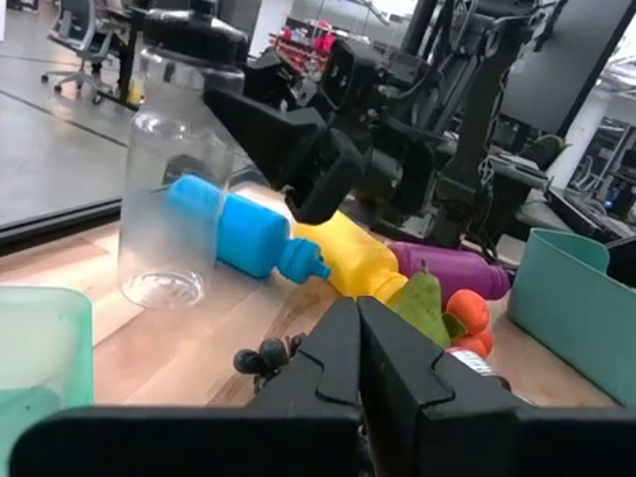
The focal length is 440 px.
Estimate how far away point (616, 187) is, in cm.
463.2
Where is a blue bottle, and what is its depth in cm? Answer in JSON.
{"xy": [256, 247], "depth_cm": 46.3}
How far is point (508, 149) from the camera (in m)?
1.16
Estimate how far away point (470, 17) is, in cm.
45.1
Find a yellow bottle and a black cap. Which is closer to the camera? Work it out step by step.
Yellow bottle: at (360, 258), depth ≈ 46.9 cm
Black cap: at (187, 33), depth ≈ 27.4 cm
Comparison: 27.4 < 46.9
Closer: black cap
